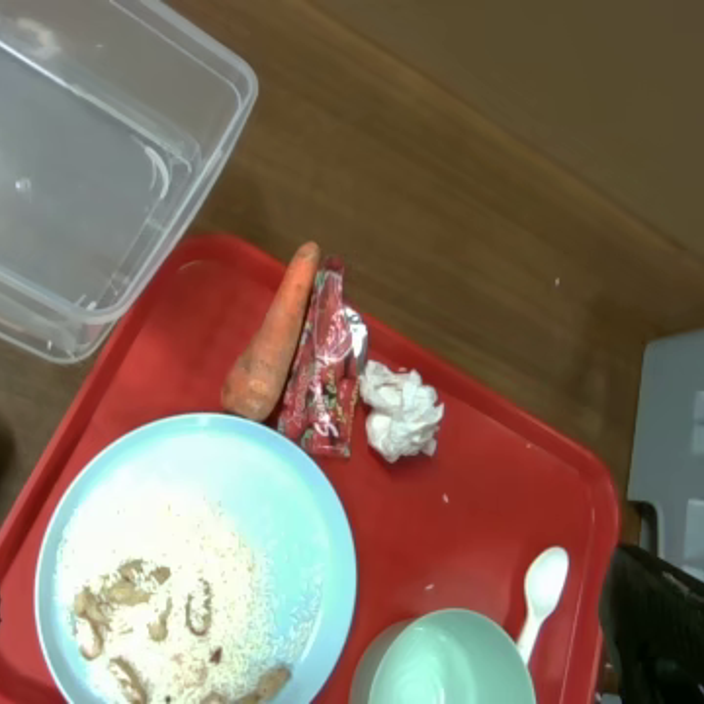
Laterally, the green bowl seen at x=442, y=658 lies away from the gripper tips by 3.7 in to the right.
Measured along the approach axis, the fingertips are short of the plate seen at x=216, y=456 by 9.9 in.
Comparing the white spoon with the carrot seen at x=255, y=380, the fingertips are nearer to the carrot.
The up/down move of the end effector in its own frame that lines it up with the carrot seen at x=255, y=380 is 4.4 in down.
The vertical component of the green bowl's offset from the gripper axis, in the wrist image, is 11.4 in down.
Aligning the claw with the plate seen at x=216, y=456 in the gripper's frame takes 2.0 in to the left and 6.1 in down.
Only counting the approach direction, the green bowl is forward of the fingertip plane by 8.4 in.
